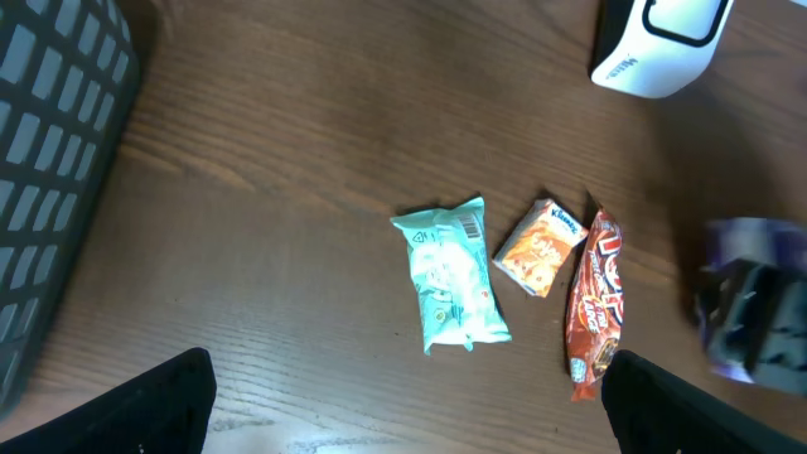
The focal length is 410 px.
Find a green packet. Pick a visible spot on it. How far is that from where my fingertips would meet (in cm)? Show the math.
Where the fingertips would meet: at (403, 372), depth ≈ 9.5 cm
Green packet: at (444, 232), depth ≈ 34.0 cm
Forward = object depth − fingertip depth = 34.0 − 9.5 = 24.5 cm
Right of the fingertips ≈ 3.2 cm
Down from the fingertips ≈ -3.0 cm
Distance = √(forward² + right² + down²) = √(24.5² + 3.2² + (-3.0)²) = 24.9 cm
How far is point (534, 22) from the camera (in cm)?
39.8
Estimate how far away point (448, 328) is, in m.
0.34
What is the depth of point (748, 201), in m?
0.43
